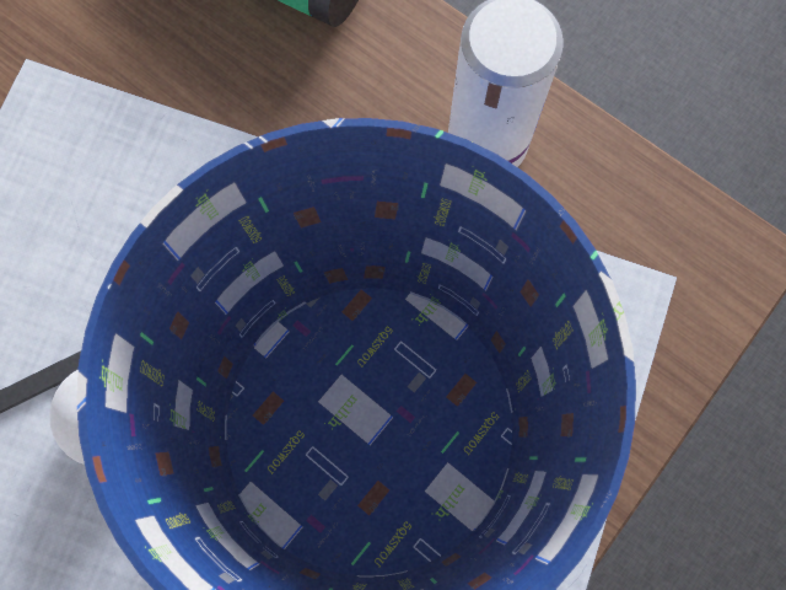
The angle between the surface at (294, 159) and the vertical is 5°.
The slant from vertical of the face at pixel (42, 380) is 89°.
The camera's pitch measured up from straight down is 14°.
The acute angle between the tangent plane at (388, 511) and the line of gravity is 90°.
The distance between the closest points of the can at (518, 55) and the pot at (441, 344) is 7 cm.
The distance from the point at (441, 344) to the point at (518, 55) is 18 cm.
